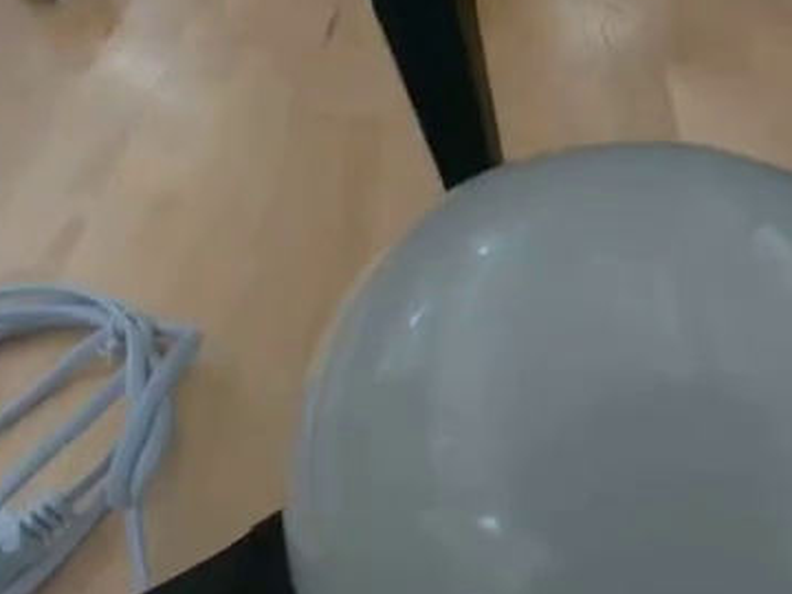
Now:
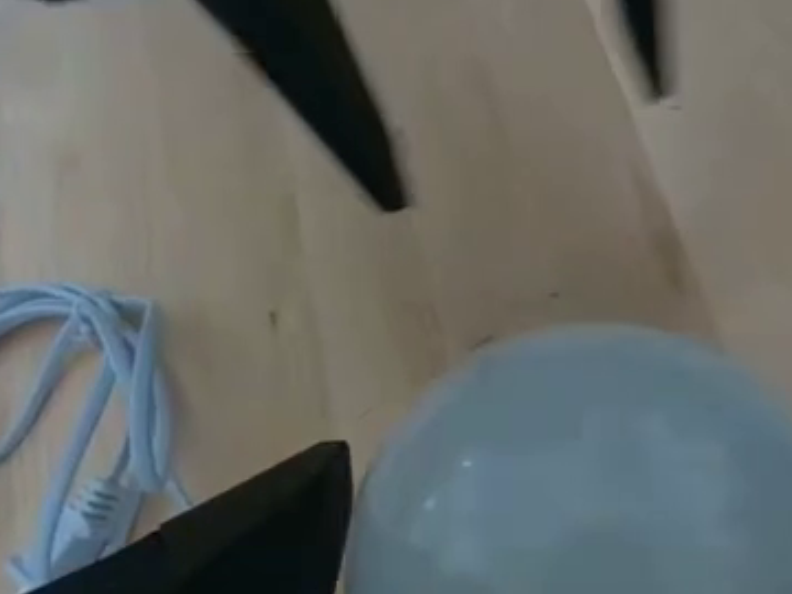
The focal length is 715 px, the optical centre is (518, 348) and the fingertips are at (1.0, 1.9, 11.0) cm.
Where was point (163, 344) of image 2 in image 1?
[183, 381]
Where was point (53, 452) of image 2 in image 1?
[17, 456]
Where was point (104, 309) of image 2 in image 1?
[141, 328]
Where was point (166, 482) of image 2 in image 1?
[131, 510]
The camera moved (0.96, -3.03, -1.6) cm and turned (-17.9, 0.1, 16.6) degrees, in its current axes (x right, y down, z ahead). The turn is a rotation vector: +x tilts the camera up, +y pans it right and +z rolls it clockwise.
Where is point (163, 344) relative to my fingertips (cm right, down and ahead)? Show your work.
Same point in image 1: (183, 381)
Lens distortion: small
Corrected for the turn = (183, 381) rotated by (17.9, -0.1, -16.6) degrees = (168, 254)
Parallax in y = 254 - 344 = -90 px
Pixels from centre = 254 - 348 = -94 px
Depth = (focal length · move down - pixels from centre · move ahead) / parallax = (715 · (-3.03) - (-94) · (-1.6)) / (-90) = (-2166.45 - 150.4) / (-90) = -2316.85 / (-90) = 25.7 cm
Right of the camera = (x - centre x) · depth / focal length = (163 - 518) · 25.7 / 715 = -12.8 cm
Down from the camera = (y - centre y) · depth / focal length = (344 - 348) · 25.7 / 715 = -0.1 cm
From the fingertips = (right, down, depth) - fingertips = (-12.8, -0.1, 25.7) - (1.0, 1.9, 11.0) = (-13.8, -2.0, 14.7) cm
Between the fingers? no
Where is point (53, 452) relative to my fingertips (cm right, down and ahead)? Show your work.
Same point in image 1: (17, 456)
Lens distortion: small
Corrected for the turn = (17, 456) rotated by (17.9, -0.1, -16.6) degrees = (48, 370)
Parallax in y = 370 - 452 = -82 px
Pixels from centre = 370 - 348 = 22 px
Depth = (focal length · move down - pixels from centre · move ahead) / parallax = (715 · (-3.03) - 22 · (-1.6)) / (-82) = (-2166.45 - (-35.2)) / (-82) = -2131.25 / (-82) = 26.0 cm
Right of the camera ≈ -17.1 cm
Down from the camera ≈ 3.8 cm
From the fingertips = (right, down, depth) - fingertips = (-17.1, 3.8, 26.0) - (1.0, 1.9, 11.0) = (-18.1, 1.9, 15.0) cm
Between the fingers? no
